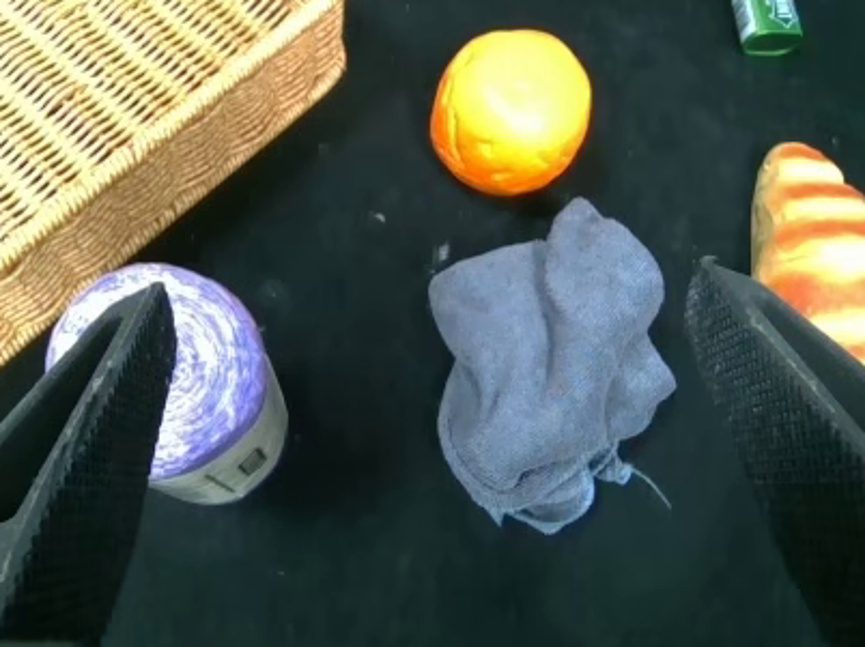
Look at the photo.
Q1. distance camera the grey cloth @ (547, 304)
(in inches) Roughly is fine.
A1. 11in.

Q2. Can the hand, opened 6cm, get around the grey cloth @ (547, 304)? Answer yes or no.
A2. No.

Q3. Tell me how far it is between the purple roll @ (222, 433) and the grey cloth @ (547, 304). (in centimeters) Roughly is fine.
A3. 14cm.

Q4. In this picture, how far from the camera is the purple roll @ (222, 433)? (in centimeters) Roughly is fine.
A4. 19cm.

